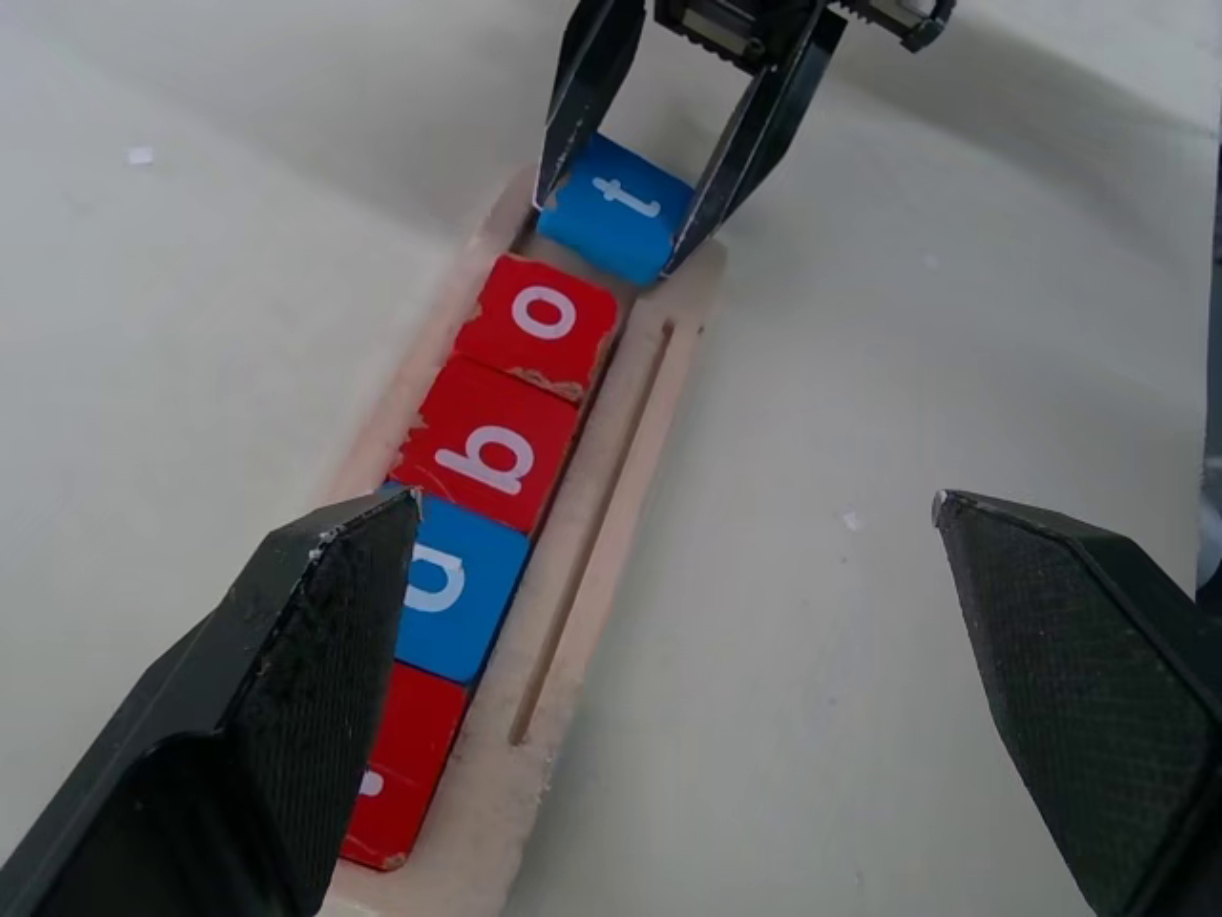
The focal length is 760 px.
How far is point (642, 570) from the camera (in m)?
0.161
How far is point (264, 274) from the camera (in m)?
0.170
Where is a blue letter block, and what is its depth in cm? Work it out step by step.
Position in the image: (617, 209)
Edges: (564, 180), (673, 244)
Apparent size = √((673 - 564)² + (244 - 180)²) = 126 px
True size ≈ 2.9 cm
Depth = focal length · true size / apparent size = 760 · 2.9 / 126 = 17.5 cm
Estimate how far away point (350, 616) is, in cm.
7.9
